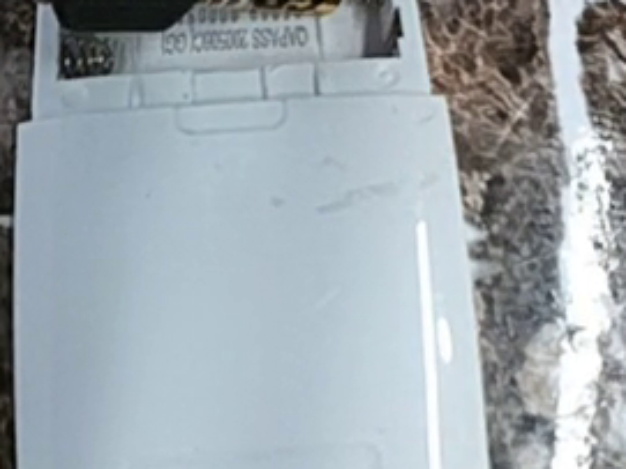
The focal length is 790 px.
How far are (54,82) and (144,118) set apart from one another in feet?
0.049

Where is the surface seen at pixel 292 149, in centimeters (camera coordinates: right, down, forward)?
(-0.2, -1.0, 9.5)

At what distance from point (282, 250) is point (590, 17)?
68 mm

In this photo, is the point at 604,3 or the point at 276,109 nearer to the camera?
the point at 276,109

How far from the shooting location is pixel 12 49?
115mm

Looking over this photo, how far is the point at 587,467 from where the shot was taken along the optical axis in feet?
0.334

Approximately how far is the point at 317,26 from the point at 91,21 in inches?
1.32

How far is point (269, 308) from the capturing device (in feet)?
0.292

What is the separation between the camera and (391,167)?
9.5cm

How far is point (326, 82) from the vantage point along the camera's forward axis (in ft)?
0.322

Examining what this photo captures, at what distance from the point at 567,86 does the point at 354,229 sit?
48 mm

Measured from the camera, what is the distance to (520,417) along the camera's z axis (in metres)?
0.104

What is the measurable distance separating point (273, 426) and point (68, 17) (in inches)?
2.00

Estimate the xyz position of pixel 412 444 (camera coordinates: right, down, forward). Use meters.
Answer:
(0.011, 0.023, 0.086)

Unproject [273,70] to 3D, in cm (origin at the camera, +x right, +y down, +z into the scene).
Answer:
(-0.5, -2.1, 9.9)

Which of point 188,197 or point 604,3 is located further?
point 604,3

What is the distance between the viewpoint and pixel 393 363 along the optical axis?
0.088 m

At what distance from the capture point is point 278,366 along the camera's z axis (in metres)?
0.087

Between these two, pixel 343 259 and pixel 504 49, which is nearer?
pixel 343 259

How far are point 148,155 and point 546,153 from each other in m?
0.058

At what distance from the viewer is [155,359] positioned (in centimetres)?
8.7
